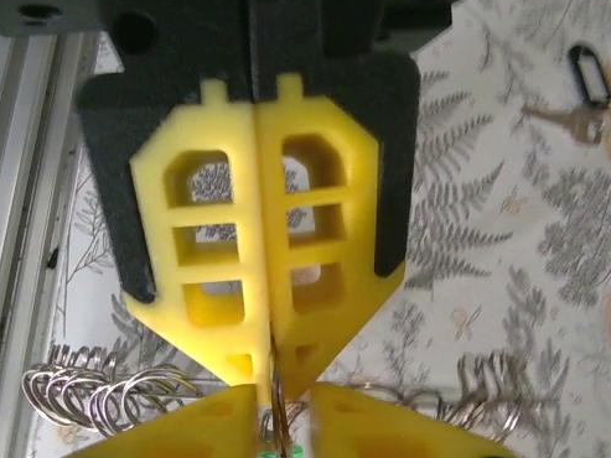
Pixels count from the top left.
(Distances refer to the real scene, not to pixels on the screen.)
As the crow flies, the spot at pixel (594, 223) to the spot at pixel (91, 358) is 28.2 cm.
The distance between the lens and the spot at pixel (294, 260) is 8.6 cm.
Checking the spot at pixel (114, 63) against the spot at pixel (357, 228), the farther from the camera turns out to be the spot at pixel (114, 63).
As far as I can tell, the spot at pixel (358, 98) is 7.7 cm from the camera.
